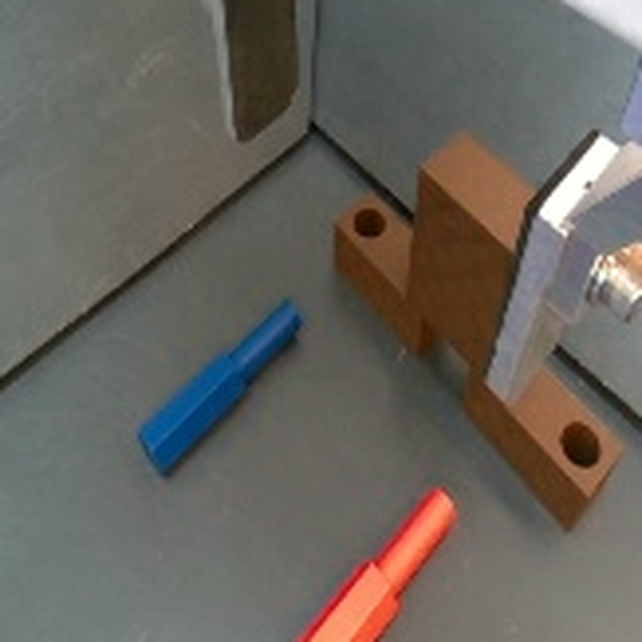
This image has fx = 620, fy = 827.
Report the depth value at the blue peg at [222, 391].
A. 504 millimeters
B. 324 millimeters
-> B
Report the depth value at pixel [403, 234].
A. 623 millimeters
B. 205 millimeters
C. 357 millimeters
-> C
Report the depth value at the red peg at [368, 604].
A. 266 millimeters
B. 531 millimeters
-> A
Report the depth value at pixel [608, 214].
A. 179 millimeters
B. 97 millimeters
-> B
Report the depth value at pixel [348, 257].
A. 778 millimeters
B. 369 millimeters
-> B
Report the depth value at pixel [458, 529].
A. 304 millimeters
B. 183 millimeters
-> A
